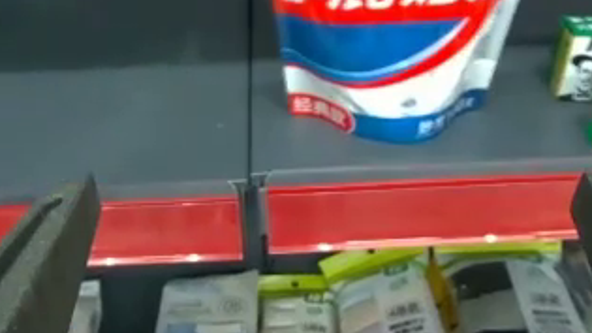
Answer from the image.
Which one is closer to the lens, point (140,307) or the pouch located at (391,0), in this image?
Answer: The pouch located at (391,0).
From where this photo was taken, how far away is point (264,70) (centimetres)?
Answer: 46.6 centimetres.
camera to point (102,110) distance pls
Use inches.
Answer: 16.8 inches.
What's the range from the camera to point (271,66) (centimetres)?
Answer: 46.8 centimetres.
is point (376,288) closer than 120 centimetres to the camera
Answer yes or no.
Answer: Yes.
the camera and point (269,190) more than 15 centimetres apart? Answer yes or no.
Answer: Yes.
